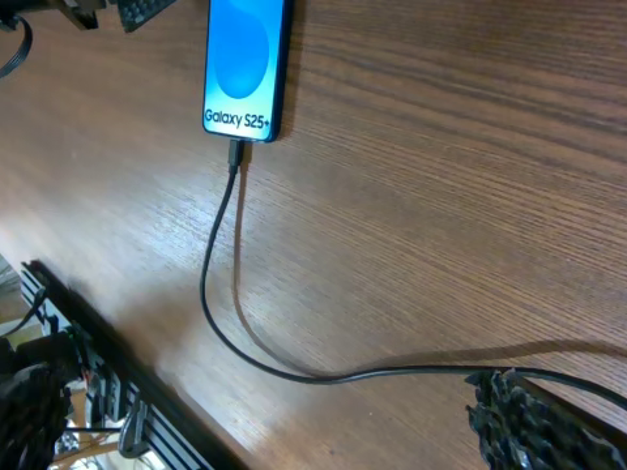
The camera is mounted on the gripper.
Prompt: In the direction the fingers point, how far is the phone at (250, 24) ahead of the jaws? Measure in cm. Roughly is fine. Spell it out.
Response: Twenty-five centimetres.

Prompt: Give the two-axis move, ignoring depth, that centers the gripper on the phone. Measure in cm. Roughly is fine. Spell it out.
Response: Left: one centimetre / up: eight centimetres.

